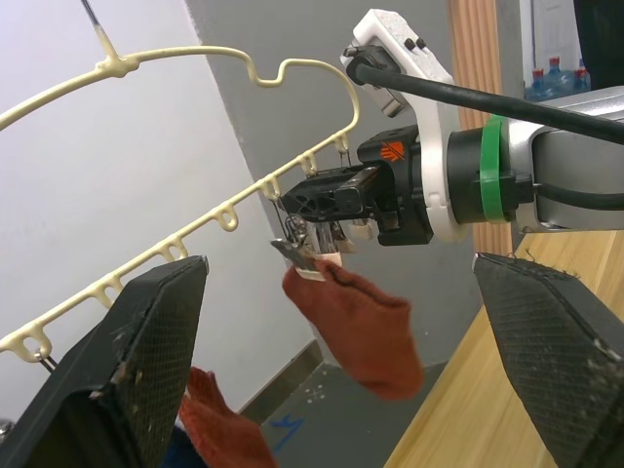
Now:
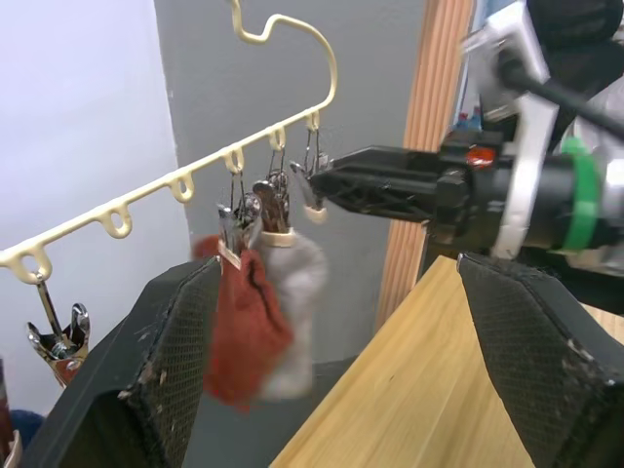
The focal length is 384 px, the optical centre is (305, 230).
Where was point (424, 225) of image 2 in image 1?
moved
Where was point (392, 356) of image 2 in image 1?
hidden
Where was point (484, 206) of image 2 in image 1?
moved
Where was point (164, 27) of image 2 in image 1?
[225, 84]
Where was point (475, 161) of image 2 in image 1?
moved
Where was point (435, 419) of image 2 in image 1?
hidden
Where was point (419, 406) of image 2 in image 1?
hidden
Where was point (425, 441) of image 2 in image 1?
hidden
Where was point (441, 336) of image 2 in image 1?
hidden
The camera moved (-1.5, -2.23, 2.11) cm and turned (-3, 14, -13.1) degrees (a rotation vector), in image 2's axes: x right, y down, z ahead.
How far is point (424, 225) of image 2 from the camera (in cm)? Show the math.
In image 1: it moved, so can't triangulate
Depth ≈ 19.0 cm
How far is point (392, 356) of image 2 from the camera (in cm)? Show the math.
In image 1: hidden, so can't triangulate
Depth ≈ 41.4 cm
